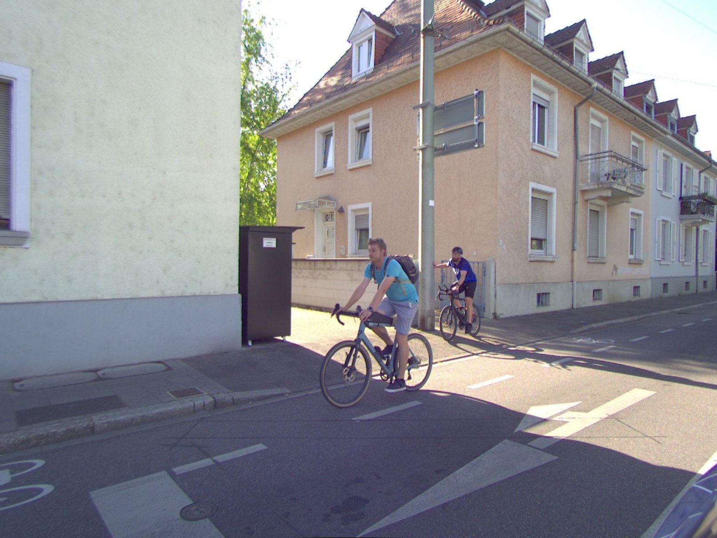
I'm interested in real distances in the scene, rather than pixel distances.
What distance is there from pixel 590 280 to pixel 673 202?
10388 millimetres

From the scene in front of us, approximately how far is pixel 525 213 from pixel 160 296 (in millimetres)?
10448

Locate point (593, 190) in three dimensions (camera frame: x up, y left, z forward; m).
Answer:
(2.62, -8.20, 15.67)

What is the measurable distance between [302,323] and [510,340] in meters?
4.45

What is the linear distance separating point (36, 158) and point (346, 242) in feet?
40.0

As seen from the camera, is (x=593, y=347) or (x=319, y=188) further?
(x=319, y=188)

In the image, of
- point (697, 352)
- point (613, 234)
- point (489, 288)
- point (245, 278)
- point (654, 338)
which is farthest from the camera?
point (613, 234)

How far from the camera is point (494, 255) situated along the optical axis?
12.3 meters

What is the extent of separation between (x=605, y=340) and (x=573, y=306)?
20.4ft

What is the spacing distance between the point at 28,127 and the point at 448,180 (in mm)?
10570

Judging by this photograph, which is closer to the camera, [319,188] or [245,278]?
[245,278]

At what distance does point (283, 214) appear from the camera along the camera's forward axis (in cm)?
2047

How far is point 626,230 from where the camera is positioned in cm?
1830

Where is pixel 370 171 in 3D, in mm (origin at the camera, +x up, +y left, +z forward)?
(3391, -419, 15995)

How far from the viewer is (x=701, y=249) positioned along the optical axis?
26.0 m

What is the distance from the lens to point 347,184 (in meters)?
16.9

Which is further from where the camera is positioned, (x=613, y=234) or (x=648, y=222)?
(x=648, y=222)

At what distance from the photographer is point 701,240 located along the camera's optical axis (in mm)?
25957

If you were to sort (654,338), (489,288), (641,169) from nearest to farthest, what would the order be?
(654,338), (489,288), (641,169)

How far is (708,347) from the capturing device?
336 inches

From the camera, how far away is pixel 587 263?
626 inches

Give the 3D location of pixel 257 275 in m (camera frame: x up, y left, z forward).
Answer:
(-0.10, 1.69, 7.41)

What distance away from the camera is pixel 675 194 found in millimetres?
22596
